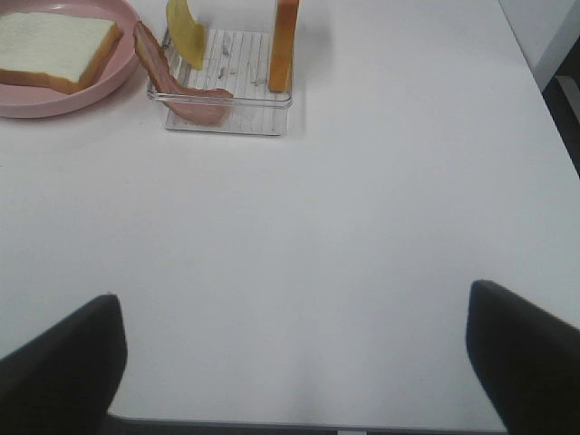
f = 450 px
- Would the bacon strip remain out ahead of the end effector after it moves 10 centimeters forward?
- Yep.
- By how much, and which way, is the bacon strip off to the side of the gripper?
- 6.7 centimeters left.
